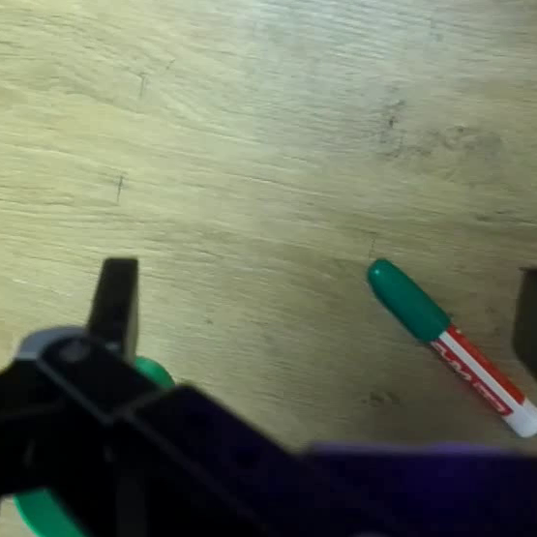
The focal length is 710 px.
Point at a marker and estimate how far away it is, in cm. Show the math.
Location: (456, 348)
Edges: (370, 263), (535, 435)
Span in the image = √((535 − 370)² + (435 − 263)²) = 238 px
Physical span ≈ 13.2 cm
Distance from the camera = focal length × physical span / span in the image = 710 × 13.2 / 238 = 39.4 cm
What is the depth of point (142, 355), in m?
0.455
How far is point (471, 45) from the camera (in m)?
0.366
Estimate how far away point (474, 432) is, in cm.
41.7
